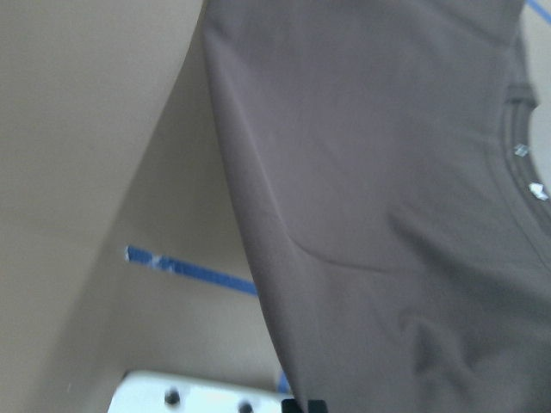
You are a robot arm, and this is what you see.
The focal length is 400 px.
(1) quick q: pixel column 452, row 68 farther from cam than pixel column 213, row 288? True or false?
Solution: True.
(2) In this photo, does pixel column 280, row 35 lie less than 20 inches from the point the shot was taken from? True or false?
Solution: True.
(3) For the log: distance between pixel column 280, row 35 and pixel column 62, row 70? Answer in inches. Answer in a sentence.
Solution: From pixel column 280, row 35 to pixel column 62, row 70 it is 6.4 inches.
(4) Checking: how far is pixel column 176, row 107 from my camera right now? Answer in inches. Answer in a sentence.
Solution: Measured from the camera, pixel column 176, row 107 is 11.6 inches away.
